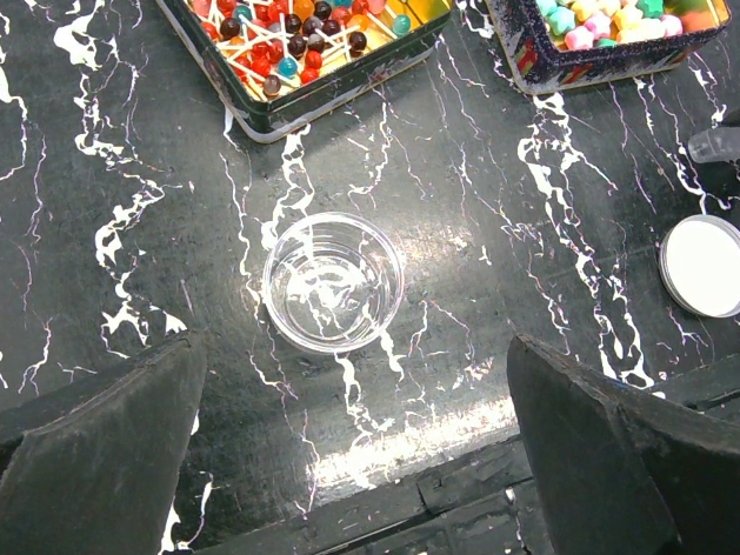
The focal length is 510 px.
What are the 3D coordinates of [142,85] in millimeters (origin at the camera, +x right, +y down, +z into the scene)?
(-162, -137, 359)

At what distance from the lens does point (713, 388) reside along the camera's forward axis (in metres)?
0.409

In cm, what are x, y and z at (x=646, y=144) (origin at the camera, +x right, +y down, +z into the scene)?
(23.7, -11.4, 43.7)

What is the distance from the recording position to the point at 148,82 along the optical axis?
36.0cm

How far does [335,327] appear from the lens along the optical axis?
0.353 meters

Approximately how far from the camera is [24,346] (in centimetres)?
31.1

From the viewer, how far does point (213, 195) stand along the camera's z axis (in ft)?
1.160

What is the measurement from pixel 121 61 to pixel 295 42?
4.92 inches

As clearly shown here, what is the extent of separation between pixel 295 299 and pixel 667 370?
0.294m

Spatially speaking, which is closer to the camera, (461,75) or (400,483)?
(400,483)

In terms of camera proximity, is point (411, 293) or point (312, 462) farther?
point (411, 293)

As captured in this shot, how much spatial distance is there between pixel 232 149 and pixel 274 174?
3.5 centimetres

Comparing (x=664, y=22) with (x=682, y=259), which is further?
(x=664, y=22)

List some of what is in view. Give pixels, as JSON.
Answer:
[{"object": "clear cup", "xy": [332, 281]}]

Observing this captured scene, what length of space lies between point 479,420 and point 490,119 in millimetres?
234

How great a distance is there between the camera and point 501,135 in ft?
1.343

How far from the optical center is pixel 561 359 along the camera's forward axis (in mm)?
118

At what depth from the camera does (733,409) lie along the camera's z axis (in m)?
0.407
